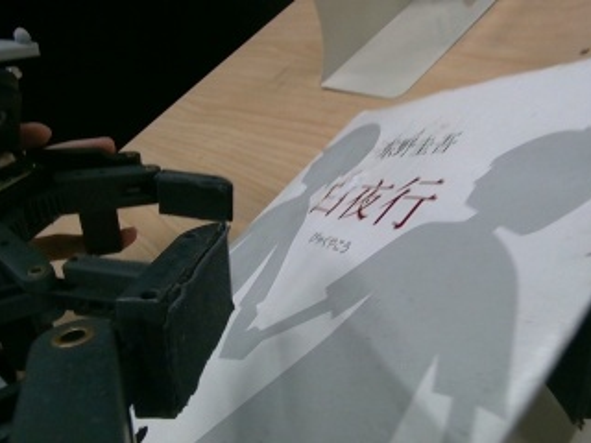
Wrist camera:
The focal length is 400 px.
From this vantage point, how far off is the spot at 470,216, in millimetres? The spot at 470,216 sits about 82 mm away.
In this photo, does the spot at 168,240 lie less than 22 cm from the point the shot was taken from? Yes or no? No.
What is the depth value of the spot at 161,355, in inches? That's 2.5 in.
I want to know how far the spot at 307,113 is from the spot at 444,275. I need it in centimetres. My estimate is 25.8 cm.
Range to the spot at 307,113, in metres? That's 0.315 m.
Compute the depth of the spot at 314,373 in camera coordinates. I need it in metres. I'd say 0.082 m.
